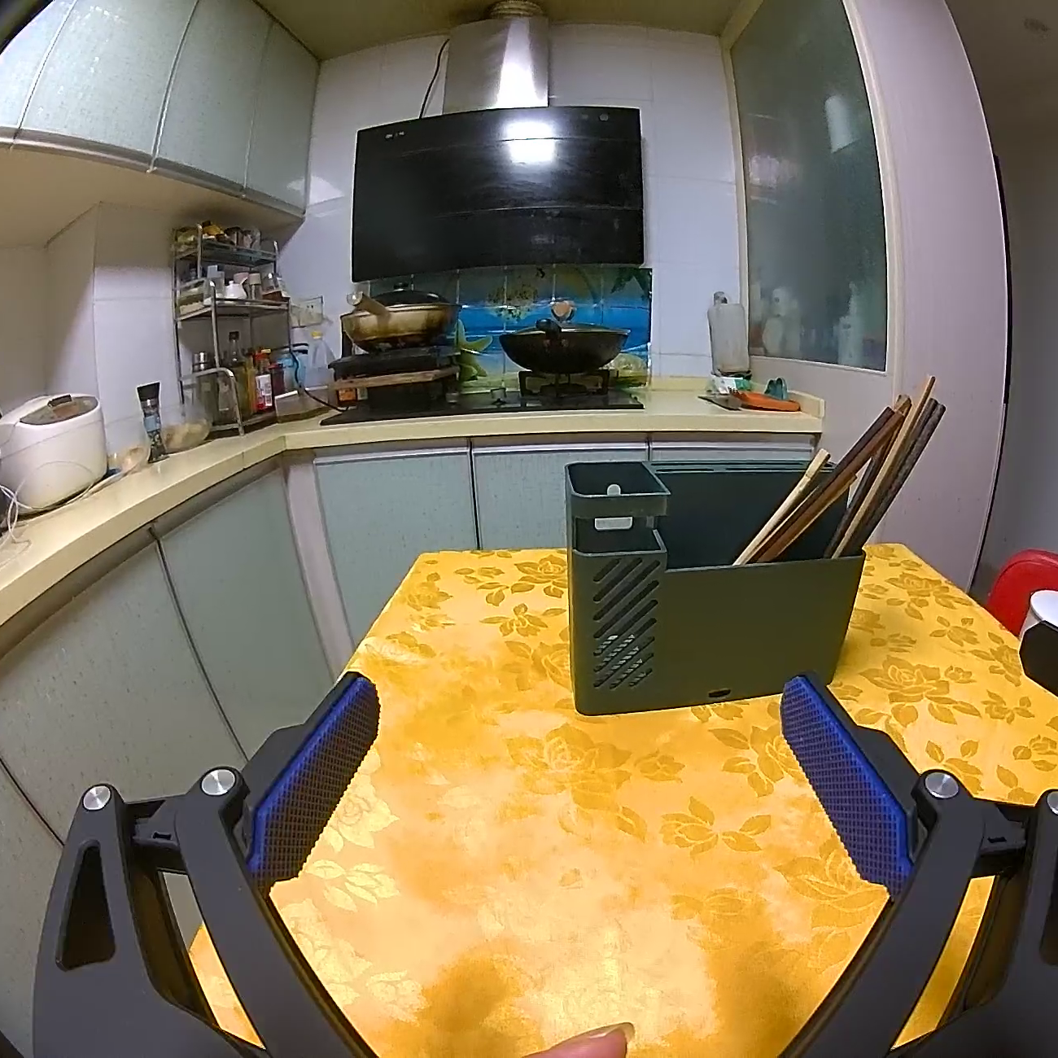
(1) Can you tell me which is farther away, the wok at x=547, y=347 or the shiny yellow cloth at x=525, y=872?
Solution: The wok
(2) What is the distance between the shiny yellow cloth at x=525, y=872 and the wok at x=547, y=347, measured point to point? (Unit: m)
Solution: 1.045 meters
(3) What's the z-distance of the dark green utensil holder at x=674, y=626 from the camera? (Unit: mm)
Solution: 318 millimeters
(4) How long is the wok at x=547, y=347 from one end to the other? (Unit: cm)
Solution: 28.5 centimeters
